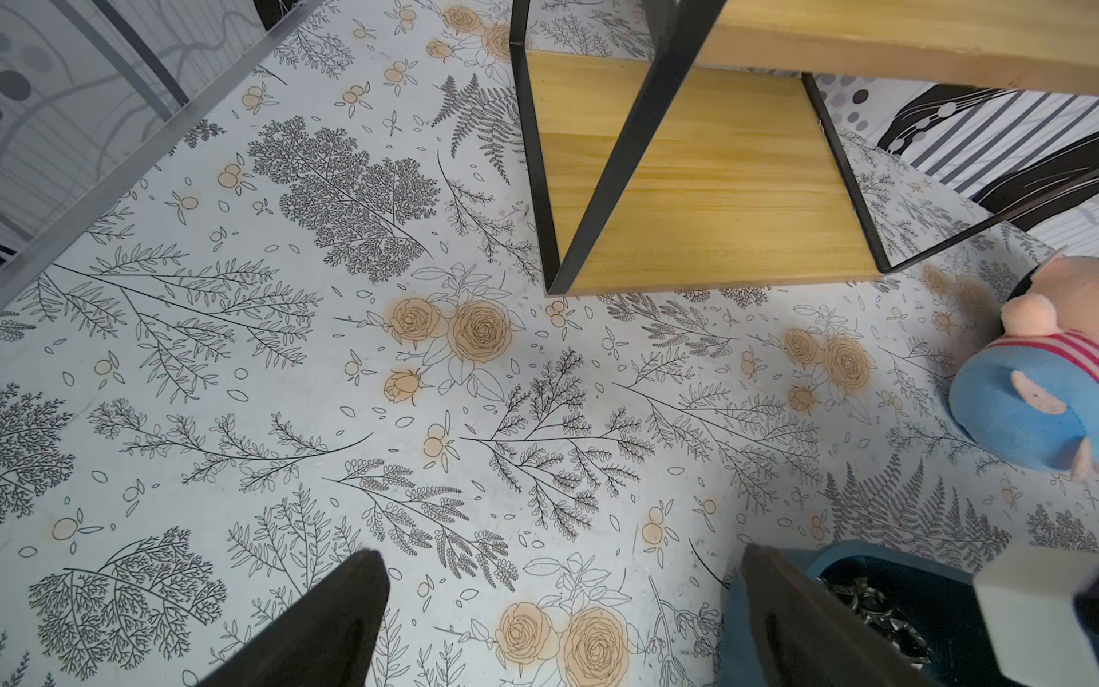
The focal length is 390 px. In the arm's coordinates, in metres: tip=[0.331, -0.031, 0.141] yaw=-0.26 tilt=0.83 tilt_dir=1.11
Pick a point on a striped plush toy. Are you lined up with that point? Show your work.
Striped plush toy: at (1013, 421)
Where the gripper would land if it went straight down: (503, 522)
Gap right in the picture ~ 0.350 m
Gap up in the picture ~ 0.058 m
Picture right, in the arm's axes = (cos(yaw), sin(yaw)) = (cos(-0.26), sin(-0.26)) = (0.966, -0.257)
Picture up, in the arm's axes = (-sin(yaw), cos(yaw)) = (0.257, 0.966)
Move = gap right * picture right + gap up * picture up = 0.350 * (0.966, -0.257) + 0.058 * (0.257, 0.966) = (0.353, -0.034) m
Goal = tip + move = (0.331, -0.031) + (0.353, -0.034) = (0.684, -0.065) m
Distance to move = sqrt(0.353**2 + (-0.034)**2) = 0.355 m
Lined up (within 0.02 m)? 0.355 >= 0.02, so no
